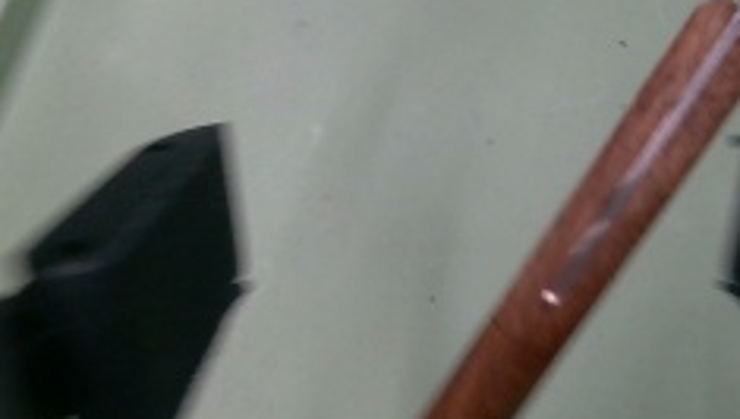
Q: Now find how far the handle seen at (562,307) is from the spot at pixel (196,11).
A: About 18.3 centimetres apart.
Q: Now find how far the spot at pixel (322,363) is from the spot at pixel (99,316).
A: About 11.8 centimetres apart.
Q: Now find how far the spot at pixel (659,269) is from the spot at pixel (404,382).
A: About 7.8 centimetres apart.
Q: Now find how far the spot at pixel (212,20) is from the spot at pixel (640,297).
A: About 15.9 centimetres apart.
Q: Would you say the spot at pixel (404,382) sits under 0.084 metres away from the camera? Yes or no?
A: no
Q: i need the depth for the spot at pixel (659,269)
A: That's 18.5 centimetres.
